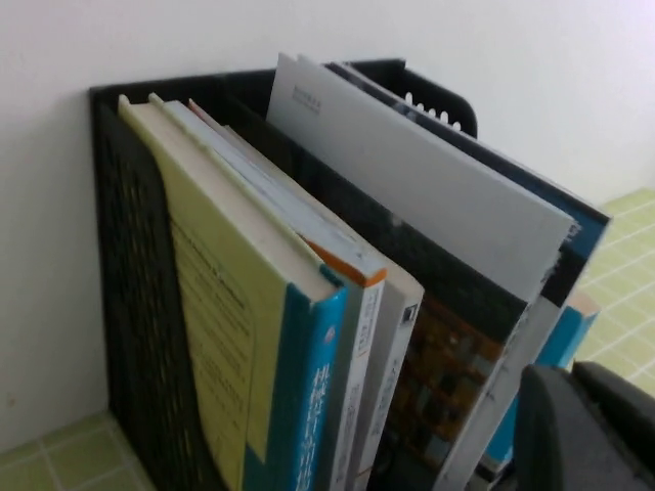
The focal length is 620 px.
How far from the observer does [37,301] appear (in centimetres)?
42.6

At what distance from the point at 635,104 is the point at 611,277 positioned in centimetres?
24.6

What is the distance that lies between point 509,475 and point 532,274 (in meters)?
0.17

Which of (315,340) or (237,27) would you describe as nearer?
(315,340)

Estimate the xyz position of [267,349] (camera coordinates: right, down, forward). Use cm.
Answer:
(-2.7, 4.3, 27.0)

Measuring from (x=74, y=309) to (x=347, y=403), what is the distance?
24.2cm

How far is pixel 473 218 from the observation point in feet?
1.13

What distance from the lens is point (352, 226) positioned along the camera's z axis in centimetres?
40.2

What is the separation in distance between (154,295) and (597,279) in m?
0.59

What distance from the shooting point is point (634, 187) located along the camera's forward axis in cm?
101.7

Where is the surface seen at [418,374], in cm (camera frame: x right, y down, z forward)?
(5.5, 7.7, 39.0)

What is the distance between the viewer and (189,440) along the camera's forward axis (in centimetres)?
37.6

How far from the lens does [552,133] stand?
73.8 cm

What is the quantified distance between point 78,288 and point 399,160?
0.800 feet

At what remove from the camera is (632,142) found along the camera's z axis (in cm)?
90.8

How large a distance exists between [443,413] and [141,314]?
19.6cm

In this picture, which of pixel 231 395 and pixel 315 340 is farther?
pixel 231 395

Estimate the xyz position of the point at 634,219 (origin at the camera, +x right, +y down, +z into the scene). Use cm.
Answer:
(45.1, -4.7, 93.0)

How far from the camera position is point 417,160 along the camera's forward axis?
0.36 metres

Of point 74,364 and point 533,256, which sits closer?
point 533,256

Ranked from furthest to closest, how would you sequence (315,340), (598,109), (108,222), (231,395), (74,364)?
(598,109)
(74,364)
(108,222)
(231,395)
(315,340)

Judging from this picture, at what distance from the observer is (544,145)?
2.437 feet

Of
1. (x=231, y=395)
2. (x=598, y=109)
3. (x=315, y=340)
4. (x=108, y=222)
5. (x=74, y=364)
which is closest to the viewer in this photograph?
(x=315, y=340)
